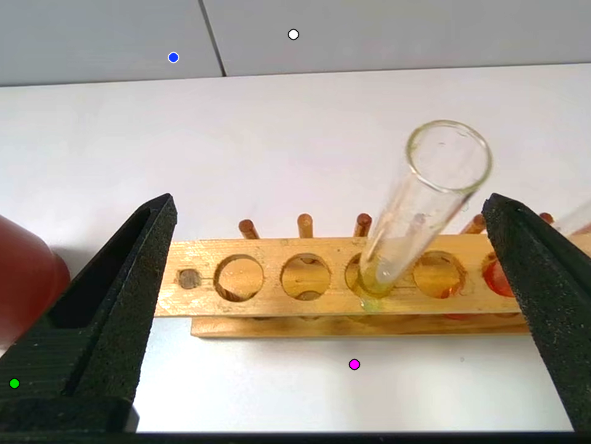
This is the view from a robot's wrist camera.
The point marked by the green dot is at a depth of 66 mm.
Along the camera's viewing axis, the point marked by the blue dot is 331 mm out.
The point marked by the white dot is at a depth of 307 mm.
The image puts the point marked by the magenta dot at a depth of 249 mm.
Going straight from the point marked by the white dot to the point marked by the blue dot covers 104 mm.
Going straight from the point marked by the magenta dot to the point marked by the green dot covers 210 mm.
